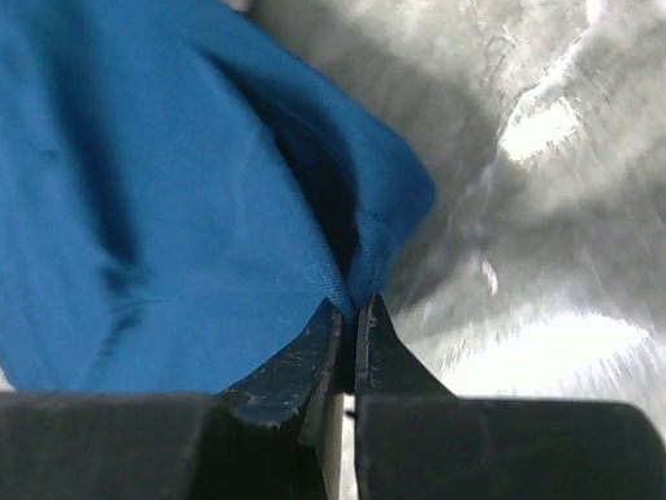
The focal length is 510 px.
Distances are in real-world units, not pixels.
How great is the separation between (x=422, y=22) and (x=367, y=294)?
84 millimetres

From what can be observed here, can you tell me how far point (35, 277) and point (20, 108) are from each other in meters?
0.145

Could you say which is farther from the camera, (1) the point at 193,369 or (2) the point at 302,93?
(1) the point at 193,369

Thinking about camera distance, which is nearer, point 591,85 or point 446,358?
point 591,85

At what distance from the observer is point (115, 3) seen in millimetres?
245

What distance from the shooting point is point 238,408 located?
0.072 metres

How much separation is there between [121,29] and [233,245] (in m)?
0.117

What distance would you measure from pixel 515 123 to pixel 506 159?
0.43 inches

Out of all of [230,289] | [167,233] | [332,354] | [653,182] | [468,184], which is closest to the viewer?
[332,354]

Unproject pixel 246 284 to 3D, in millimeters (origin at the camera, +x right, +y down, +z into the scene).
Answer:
(-40, 16, 241)

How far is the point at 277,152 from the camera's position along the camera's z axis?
0.190 meters

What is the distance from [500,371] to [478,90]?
92 mm

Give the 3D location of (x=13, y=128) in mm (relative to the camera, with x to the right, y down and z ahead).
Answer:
(-219, -84, 366)

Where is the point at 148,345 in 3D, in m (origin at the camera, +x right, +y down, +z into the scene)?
(-0.112, 0.058, 0.323)

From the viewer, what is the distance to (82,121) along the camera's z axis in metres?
0.287

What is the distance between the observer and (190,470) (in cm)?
3.2

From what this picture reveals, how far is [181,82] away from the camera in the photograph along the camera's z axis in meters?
0.230

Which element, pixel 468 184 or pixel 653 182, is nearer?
pixel 653 182

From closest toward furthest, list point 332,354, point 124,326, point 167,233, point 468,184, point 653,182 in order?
point 332,354 < point 653,182 < point 468,184 < point 167,233 < point 124,326

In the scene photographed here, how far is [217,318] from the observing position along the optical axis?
0.265 metres

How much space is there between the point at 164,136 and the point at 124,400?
236 millimetres

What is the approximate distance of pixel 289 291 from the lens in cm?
21.7

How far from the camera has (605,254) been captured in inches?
5.35
